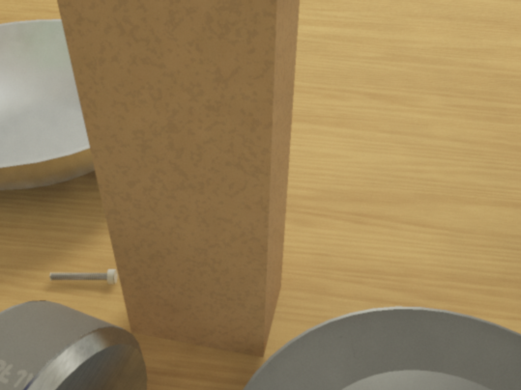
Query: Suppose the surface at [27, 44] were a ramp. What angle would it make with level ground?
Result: Around 58 deg.
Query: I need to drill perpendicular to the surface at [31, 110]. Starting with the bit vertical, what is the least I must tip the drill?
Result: Around 2 deg.
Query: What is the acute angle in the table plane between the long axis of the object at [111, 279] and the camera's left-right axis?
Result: Around 1 deg.
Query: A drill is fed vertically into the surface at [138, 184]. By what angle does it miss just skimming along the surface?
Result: Around 0 deg.
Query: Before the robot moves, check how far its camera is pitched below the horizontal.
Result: Around 39 deg.
